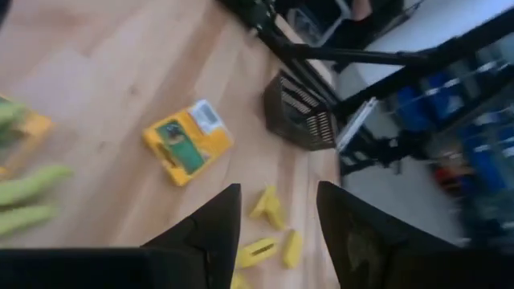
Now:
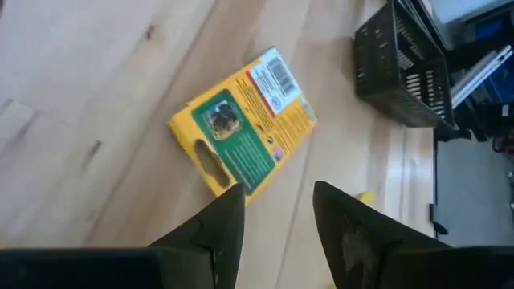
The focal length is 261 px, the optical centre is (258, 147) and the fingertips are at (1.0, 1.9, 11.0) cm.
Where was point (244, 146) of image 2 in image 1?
[186, 149]
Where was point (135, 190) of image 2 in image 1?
[123, 167]
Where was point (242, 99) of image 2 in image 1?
[185, 125]
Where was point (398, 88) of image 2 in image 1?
[285, 122]
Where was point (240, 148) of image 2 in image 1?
[183, 150]
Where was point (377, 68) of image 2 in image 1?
[275, 111]
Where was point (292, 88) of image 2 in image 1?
[216, 121]
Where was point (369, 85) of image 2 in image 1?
[270, 121]
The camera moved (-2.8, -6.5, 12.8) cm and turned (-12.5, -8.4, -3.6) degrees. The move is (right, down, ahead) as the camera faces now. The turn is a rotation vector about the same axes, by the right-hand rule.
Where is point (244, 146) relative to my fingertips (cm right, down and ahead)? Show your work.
In image 1: (186, 149)
Lens distortion: small
Corrected for the turn = (186, 149) rotated by (12.5, 8.4, 3.6) degrees = (227, 89)
Parallax in y = 89 − 146 = -57 px
Pixels from centre = 89 − 147 = -58 px
Depth = (focal length × move down − pixels from centre × move ahead) ÷ parallax = (261 × (-6.5) − (-58) × 12.8) ÷ (-57) = (-1696.5 − (-742.4)) ÷ (-57) = -954.1 ÷ (-57) = 16.7 cm
Right of the camera = (x − centre x) × depth ÷ focal length = (244 − 258) × 16.7 ÷ 261 = -0.9 cm
Down from the camera = (y − centre y) × depth ÷ focal length = (146 − 147) × 16.7 ÷ 261 = -0.1 cm
Offset = (right, down, depth) − fingertips = (-0.9, -0.1, 16.7) − (1.0, 1.9, 11.0) = (-1.9, -2.0, 5.7) cm
Between the fingers? no
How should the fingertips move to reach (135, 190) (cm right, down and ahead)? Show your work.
In image 1: (123, 167)
Lens distortion: small
Corrected for the turn = (123, 167) rotated by (12.5, 8.4, 3.6) degrees = (168, 103)
Parallax in y = 103 − 190 = -87 px
Pixels from centre = 103 − 147 = -44 px
Depth = (focal length × move down − pixels from centre × move ahead) ÷ parallax = (261 × (-6.5) − (-44) × 12.8) ÷ (-87) = (-1696.5 − (-563.2)) ÷ (-87) = -1133.3 ÷ (-87) = 13.0 cm
Right of the camera = (x − centre x) × depth ÷ focal length = (135 − 258) × 13.0 ÷ 261 = -6.1 cm
Down from the camera = (y − centre y) × depth ÷ focal length = (190 − 147) × 13.0 ÷ 261 = 2.1 cm
Offset = (right, down, depth) − fingertips = (-6.1, 2.1, 13.0) − (1.0, 1.9, 11.0) = (-7.1, 0.2, 2.0) cm
Between the fingers? no
